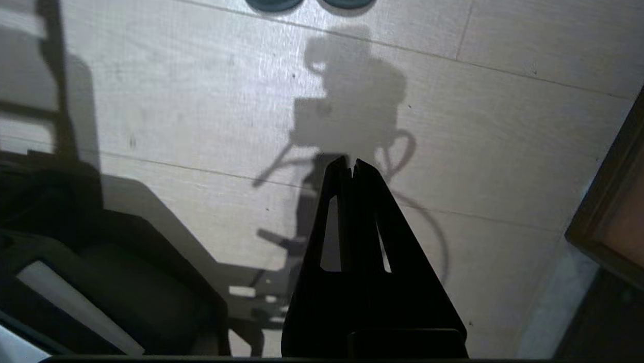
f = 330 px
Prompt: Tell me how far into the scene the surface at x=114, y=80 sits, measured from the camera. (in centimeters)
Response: 40.3 centimeters

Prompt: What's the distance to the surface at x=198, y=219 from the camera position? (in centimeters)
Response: 46.6 centimeters

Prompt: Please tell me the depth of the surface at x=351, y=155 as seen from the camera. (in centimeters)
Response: 44.2 centimeters

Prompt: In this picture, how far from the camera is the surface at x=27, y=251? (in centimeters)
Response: 26.1 centimeters

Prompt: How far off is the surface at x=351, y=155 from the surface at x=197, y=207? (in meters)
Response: 0.224 meters

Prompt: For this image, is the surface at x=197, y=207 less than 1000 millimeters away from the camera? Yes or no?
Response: yes

